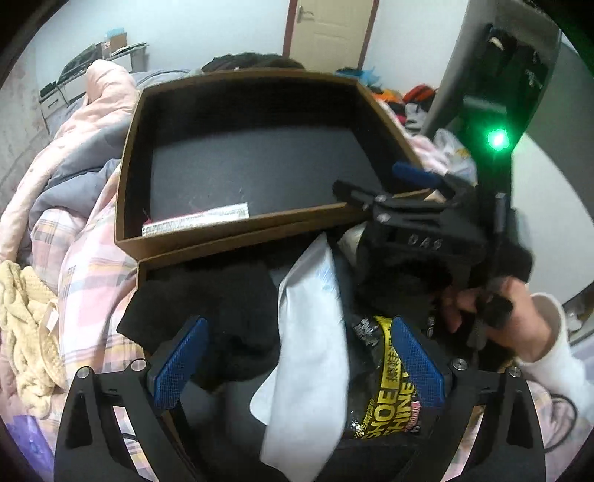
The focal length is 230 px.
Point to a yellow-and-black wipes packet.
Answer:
[390,393]

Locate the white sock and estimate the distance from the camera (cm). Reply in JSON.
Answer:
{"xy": [310, 356], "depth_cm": 15.4}

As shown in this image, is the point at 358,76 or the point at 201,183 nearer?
the point at 201,183

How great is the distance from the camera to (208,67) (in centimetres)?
72.1

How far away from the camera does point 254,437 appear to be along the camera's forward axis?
0.13m

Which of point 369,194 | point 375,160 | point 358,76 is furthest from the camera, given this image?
point 358,76

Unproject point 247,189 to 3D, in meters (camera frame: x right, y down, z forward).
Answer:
(-0.060, -0.072, 0.259)

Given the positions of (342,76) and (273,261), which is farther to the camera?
(342,76)

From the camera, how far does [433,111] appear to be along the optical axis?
3.220 feet

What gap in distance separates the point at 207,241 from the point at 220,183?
119 mm

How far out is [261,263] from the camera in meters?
0.19

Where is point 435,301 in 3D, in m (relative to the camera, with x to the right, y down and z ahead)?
(0.123, 0.046, 0.176)

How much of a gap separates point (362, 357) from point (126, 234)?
0.701 ft

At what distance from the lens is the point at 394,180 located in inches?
10.98

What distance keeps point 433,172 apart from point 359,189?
114 millimetres

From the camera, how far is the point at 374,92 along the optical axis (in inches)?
65.13

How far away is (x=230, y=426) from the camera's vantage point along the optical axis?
0.420ft

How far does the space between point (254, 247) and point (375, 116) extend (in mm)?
254

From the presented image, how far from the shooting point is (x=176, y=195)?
0.24 m
